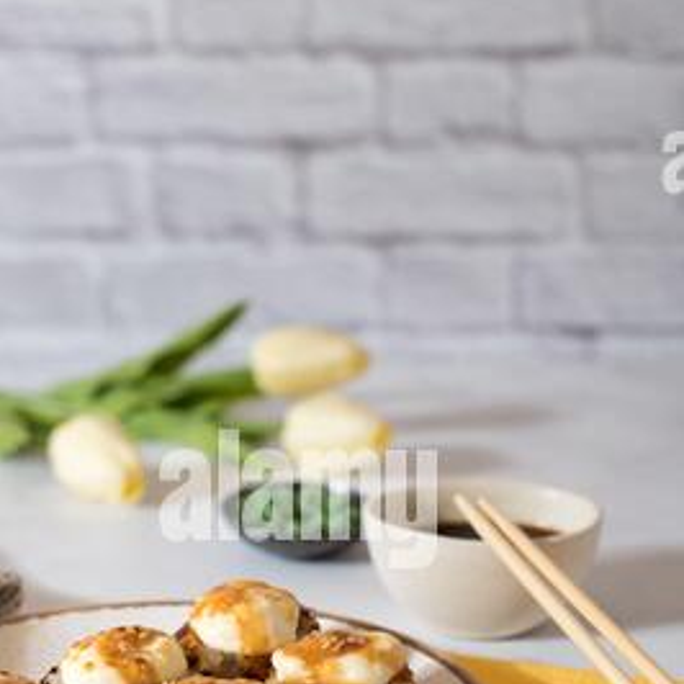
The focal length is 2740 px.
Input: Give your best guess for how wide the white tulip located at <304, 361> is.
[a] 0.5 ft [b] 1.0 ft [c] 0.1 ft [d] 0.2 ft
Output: [c] 0.1 ft
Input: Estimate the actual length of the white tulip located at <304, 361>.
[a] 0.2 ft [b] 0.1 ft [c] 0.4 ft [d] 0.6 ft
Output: [a] 0.2 ft
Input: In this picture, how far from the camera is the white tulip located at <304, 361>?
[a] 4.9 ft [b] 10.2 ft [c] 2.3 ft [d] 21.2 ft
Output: [a] 4.9 ft
